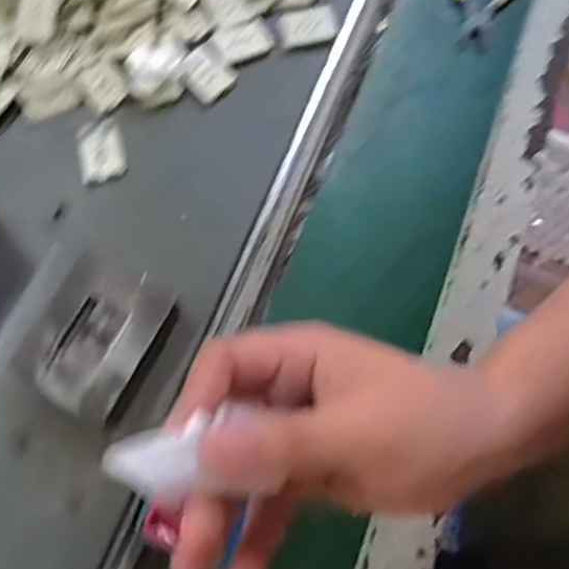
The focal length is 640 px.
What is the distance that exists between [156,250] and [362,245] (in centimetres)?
15.9

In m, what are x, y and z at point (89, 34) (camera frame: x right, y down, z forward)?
(-0.140, -0.180, 0.431)

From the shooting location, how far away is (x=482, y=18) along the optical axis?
1.629 feet

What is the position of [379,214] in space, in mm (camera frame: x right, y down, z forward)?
(69, -53, 476)

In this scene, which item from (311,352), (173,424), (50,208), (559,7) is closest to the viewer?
(173,424)

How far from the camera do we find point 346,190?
18.69 inches

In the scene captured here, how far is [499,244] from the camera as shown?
453 mm

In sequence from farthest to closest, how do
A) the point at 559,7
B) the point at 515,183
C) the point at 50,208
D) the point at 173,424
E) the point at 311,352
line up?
the point at 559,7
the point at 515,183
the point at 50,208
the point at 311,352
the point at 173,424

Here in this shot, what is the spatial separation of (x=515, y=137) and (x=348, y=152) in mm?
119

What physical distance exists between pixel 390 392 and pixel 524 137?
29.3 centimetres

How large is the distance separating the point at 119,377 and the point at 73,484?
70 mm

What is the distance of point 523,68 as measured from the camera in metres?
0.488

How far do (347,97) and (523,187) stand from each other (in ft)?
0.464

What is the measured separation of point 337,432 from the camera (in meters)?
0.229

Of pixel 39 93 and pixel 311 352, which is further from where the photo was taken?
pixel 39 93

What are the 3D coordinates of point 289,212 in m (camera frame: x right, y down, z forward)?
(0.003, -0.052, 0.454)

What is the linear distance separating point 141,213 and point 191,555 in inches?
9.55

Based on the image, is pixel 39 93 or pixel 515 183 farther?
pixel 515 183

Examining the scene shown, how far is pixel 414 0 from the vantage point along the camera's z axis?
509 millimetres

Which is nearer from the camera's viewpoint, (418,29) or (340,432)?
(340,432)

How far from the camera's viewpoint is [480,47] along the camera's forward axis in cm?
49.3

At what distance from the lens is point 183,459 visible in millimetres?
214

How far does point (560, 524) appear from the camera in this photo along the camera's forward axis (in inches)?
14.94
